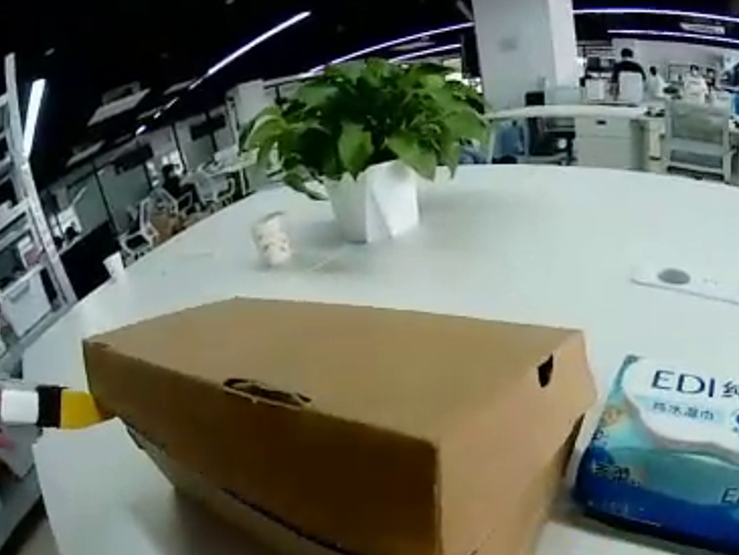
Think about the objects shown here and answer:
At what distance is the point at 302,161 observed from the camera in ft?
2.18

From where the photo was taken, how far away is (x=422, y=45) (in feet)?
18.44

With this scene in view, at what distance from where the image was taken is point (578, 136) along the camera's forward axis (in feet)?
9.14

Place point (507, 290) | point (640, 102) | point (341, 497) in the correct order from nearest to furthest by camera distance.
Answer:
point (341, 497), point (507, 290), point (640, 102)

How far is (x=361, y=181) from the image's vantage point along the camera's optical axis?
65.0cm

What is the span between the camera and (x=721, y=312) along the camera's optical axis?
31.1 centimetres

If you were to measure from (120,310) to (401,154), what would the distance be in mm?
718

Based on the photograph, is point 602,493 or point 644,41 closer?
point 602,493

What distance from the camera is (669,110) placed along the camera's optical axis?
216.9cm

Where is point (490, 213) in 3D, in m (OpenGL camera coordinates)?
(0.203, 0.114, -0.714)

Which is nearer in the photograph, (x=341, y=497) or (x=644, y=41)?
(x=341, y=497)

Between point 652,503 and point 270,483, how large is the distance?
17.7cm

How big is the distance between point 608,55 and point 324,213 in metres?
6.20

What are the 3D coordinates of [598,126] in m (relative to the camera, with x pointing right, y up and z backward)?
(1.533, 1.183, -2.649)

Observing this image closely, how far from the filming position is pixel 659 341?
30.2 cm

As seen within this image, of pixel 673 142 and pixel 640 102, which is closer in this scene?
pixel 673 142

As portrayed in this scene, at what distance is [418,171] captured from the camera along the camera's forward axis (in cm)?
61.3

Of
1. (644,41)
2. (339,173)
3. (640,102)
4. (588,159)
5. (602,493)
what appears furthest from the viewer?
(644,41)

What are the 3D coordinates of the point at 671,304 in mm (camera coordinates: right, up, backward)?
(292, -14, -345)

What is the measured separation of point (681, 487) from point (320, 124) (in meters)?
0.62

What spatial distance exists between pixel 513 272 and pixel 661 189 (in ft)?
1.62

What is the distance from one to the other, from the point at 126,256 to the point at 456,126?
4.74 metres

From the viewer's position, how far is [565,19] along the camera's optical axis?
14.410ft
